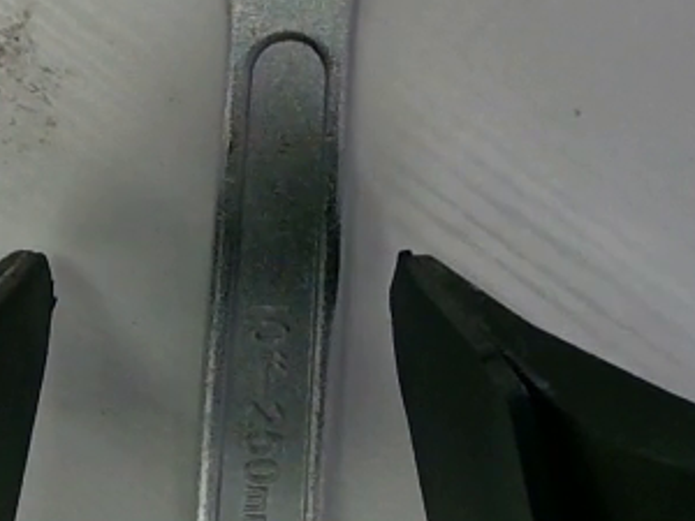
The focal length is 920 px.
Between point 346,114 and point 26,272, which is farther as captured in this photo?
point 346,114

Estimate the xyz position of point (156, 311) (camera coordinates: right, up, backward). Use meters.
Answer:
(-0.034, -0.009, -0.160)

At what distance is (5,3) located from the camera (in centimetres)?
14.1

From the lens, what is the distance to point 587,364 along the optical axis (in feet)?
0.33

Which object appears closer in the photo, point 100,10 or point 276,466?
point 100,10

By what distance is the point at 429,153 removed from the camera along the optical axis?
0.16 metres

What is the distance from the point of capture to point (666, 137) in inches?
6.56

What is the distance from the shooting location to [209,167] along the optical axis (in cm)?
15.4

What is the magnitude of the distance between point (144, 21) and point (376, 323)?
0.219ft

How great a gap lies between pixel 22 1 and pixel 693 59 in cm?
11.5

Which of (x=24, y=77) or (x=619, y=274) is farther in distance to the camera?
(x=619, y=274)

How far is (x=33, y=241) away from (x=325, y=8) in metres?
0.06

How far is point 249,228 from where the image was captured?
0.501ft

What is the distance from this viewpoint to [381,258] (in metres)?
0.16

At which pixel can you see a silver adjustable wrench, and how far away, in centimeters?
(269, 288), 15.6 centimeters

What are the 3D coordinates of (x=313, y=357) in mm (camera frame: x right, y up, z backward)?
(-6, -16, -162)

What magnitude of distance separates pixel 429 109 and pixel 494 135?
0.040 ft

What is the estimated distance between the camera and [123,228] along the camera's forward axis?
155mm
